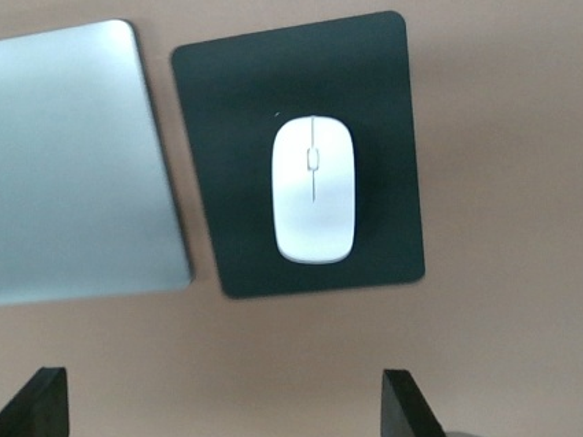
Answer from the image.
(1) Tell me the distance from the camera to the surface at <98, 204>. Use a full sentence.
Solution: The range from the camera to the surface at <98, 204> is 15.8 in.
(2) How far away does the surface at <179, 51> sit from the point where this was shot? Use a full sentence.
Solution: From the look of it, the surface at <179, 51> is 14.2 in from the camera.
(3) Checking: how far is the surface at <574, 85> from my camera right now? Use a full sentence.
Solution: The surface at <574, 85> lies at roughly 14.3 in from the camera.
